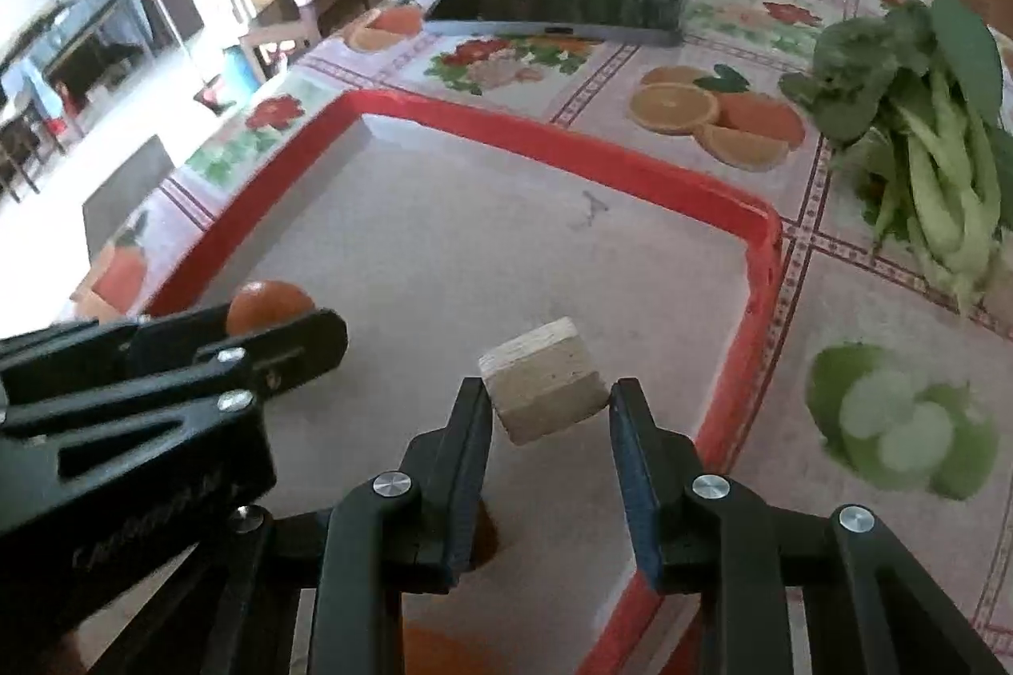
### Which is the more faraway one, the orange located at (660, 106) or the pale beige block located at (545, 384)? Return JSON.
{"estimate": "orange"}

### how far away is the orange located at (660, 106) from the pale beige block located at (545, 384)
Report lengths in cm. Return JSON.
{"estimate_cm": 17}

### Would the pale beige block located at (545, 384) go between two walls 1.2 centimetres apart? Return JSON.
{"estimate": false}

